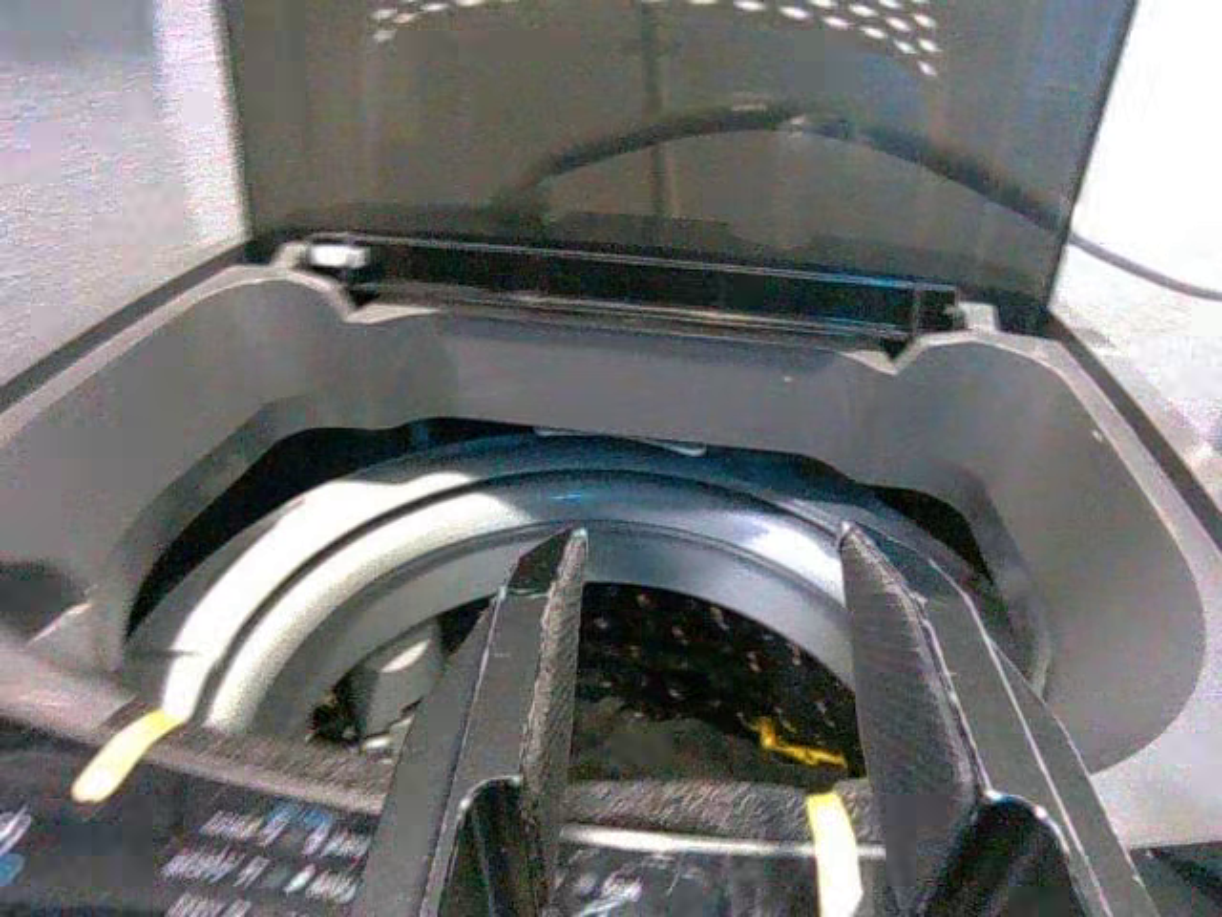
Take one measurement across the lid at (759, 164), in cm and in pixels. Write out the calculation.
True span: about 41.3 cm
Opposite edges: (247, 164), (1083, 164)
Apparent span = 1083 - 247 = 836 px
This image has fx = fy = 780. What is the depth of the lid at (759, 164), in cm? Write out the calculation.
Depth = focal length * true span / apparent span = 780 * 41.3 / 836 = 38.5 cm
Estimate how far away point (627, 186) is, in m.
0.387
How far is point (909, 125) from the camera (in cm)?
35.1
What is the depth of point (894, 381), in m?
0.370
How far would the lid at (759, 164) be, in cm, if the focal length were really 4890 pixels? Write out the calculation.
Depth = focal length * true span / apparent span = 4890 * 41.3 / 836 = 241.6 cm
